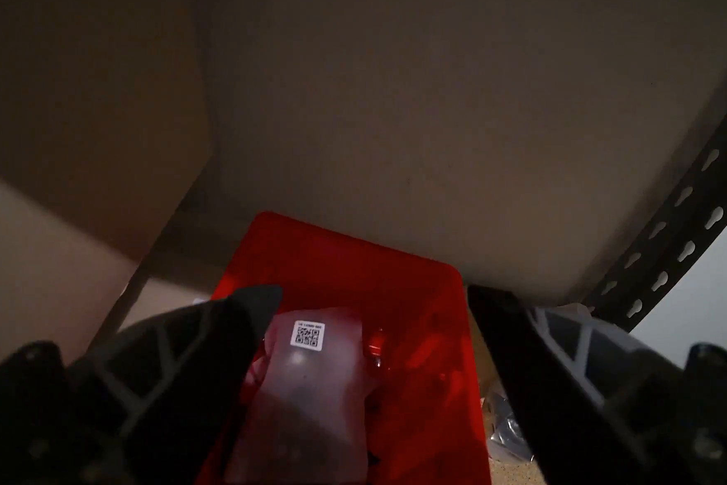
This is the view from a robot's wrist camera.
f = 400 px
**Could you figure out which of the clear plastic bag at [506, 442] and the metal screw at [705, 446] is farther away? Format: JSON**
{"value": "clear plastic bag"}

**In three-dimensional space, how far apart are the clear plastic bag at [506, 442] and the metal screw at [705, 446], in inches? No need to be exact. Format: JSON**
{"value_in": 9}

